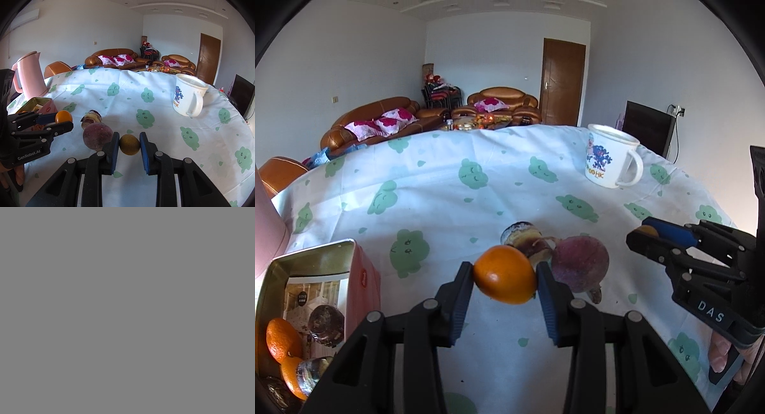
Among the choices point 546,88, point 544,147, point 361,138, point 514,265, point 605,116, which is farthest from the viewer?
point 546,88

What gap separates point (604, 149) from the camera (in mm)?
272

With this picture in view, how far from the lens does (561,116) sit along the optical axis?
362.0 centimetres

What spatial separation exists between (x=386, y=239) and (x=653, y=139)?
1.66 meters

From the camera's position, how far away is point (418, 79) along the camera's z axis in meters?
3.04

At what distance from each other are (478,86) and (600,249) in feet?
14.13

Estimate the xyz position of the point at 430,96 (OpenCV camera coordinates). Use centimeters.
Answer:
(-146.0, -240.5, 310.8)

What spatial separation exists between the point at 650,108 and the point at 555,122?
294.1 centimetres

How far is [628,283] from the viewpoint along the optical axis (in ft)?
0.52

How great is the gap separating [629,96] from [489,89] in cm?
251.9

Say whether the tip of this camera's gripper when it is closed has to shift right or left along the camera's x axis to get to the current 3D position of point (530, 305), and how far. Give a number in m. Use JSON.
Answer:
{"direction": "right", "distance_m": 0.021}

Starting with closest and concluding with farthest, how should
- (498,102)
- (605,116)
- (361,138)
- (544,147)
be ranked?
1. (544,147)
2. (361,138)
3. (605,116)
4. (498,102)

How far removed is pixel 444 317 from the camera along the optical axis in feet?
0.23

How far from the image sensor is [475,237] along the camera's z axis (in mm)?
205

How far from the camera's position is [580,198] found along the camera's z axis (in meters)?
0.28

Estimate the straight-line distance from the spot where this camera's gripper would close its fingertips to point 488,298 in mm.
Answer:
39

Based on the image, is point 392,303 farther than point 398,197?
No

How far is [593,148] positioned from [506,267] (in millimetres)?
281

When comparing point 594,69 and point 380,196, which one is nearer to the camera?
point 380,196

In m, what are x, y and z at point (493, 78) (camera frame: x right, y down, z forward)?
(-0.240, -2.862, 3.250)

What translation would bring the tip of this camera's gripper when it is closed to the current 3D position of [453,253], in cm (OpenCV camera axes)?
(-5.0, 0.0, 5.5)

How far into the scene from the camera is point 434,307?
0.240ft

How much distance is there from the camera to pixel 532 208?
0.817ft

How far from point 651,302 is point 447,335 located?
7.41 inches

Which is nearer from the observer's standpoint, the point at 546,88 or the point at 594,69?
the point at 594,69

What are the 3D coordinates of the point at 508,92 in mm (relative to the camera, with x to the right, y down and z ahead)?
(73, -2340, 3106)

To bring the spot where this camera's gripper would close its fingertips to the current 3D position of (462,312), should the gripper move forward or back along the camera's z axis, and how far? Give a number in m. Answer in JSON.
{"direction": "back", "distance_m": 0.046}
